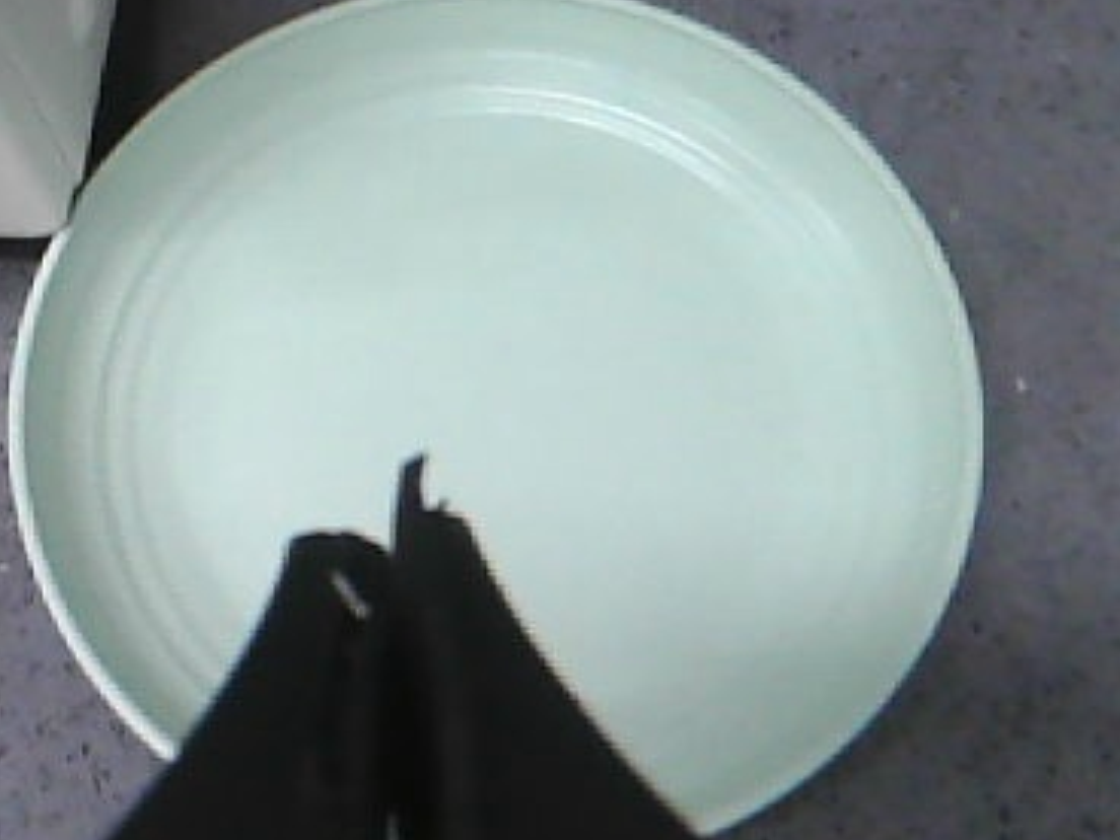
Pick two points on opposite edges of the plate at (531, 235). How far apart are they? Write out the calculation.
Real span: about 19.4 cm
Opposite edges: (26, 323), (979, 457)
Span in the image = sqrt((979 - 26)^2 + (457 - 323)^2) = 962 px
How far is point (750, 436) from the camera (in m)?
0.319
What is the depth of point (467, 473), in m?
0.321
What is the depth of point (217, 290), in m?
0.342
